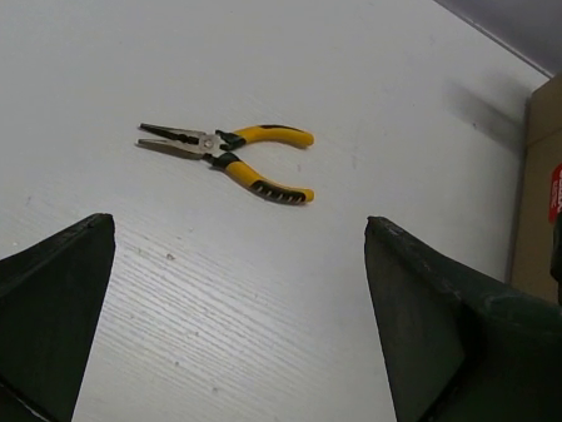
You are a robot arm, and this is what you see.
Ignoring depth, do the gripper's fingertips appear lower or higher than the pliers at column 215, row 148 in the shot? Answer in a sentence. The gripper's fingertips are lower in the shot.
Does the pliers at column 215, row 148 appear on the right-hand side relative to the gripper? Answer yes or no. no
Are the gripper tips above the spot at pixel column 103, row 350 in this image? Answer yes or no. Yes.
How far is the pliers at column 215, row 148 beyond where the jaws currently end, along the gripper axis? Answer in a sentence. The approach depth from the fingertips to the pliers at column 215, row 148 is about 208 millimeters.
